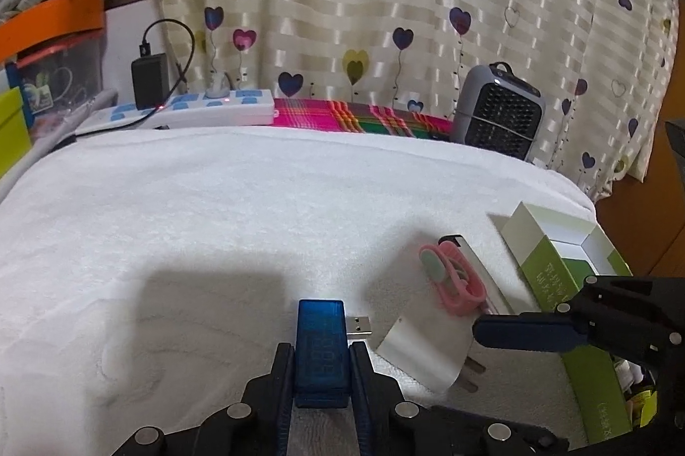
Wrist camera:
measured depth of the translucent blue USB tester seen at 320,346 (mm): 116
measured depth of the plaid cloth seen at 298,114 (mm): 363
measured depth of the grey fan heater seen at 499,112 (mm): 286
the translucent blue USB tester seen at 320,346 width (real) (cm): 2.0
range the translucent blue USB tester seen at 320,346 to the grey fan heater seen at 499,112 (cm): 35.8
